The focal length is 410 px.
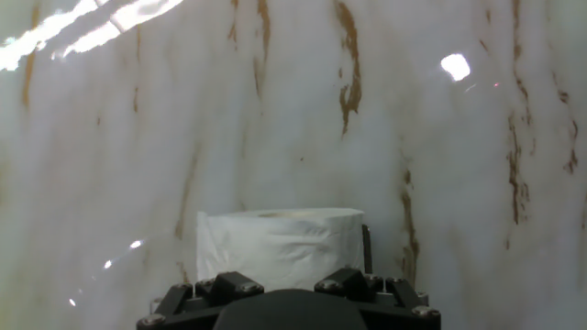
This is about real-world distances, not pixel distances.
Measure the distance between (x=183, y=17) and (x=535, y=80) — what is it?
295mm

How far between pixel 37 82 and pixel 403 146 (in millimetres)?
314

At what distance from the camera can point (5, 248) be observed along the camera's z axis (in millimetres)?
353

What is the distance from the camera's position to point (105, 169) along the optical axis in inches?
13.82

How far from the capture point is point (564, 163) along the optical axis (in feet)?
1.10

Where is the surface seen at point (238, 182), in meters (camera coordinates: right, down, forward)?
(-0.049, 0.018, 0.347)

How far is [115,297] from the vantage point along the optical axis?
349mm

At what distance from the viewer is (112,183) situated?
351 millimetres

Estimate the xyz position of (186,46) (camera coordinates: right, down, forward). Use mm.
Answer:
(-93, -97, 351)

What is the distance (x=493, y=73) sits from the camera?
34.0cm

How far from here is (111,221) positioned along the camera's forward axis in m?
0.35

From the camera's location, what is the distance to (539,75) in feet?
1.11

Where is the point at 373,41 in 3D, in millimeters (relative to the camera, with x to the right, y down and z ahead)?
(64, -99, 345)

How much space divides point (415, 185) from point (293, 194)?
10.1 centimetres

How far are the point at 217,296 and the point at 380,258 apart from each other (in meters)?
0.22

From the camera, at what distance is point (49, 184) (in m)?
0.35

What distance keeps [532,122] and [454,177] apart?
0.08m

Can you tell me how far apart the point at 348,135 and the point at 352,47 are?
0.241 feet
